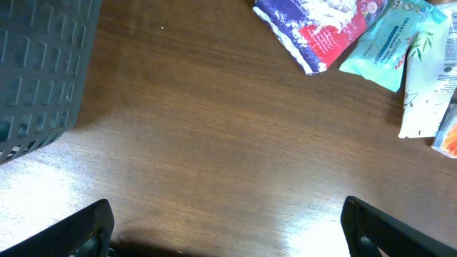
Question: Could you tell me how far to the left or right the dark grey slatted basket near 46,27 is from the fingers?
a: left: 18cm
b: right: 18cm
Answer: a

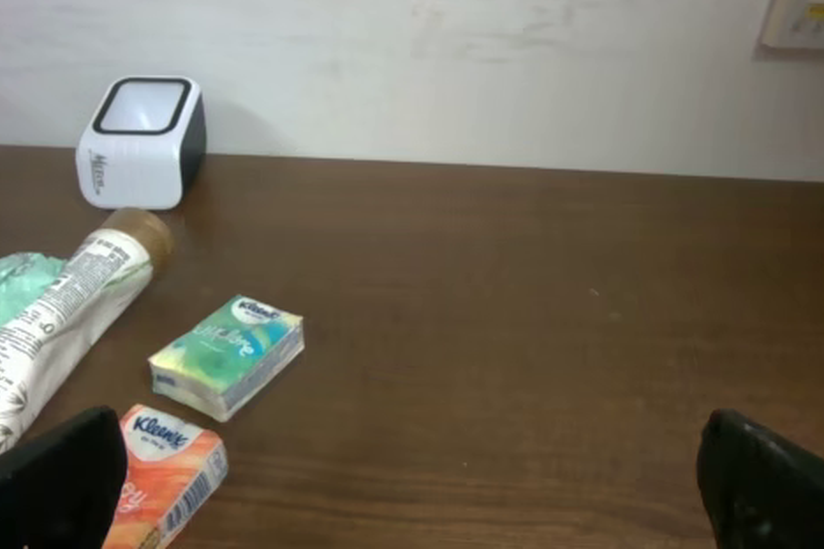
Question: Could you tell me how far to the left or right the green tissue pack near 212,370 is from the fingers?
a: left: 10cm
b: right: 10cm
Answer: a

